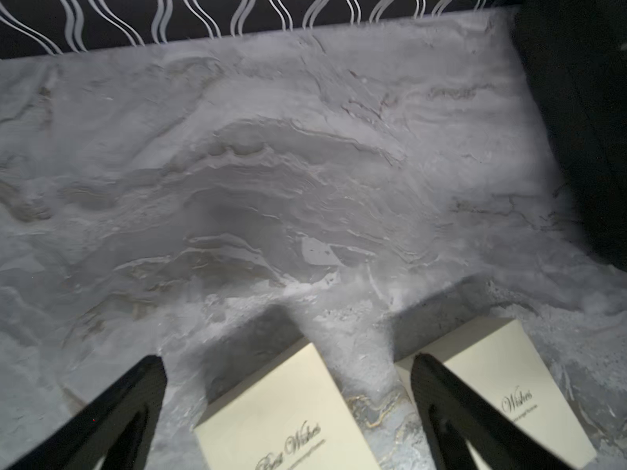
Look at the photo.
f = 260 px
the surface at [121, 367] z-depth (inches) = 6.8
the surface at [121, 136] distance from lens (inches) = 8.2
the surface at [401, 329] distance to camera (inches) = 8.3
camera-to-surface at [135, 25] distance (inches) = 8.9
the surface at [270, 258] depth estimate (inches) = 8.1
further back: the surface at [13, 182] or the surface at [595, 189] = surface at [595, 189]
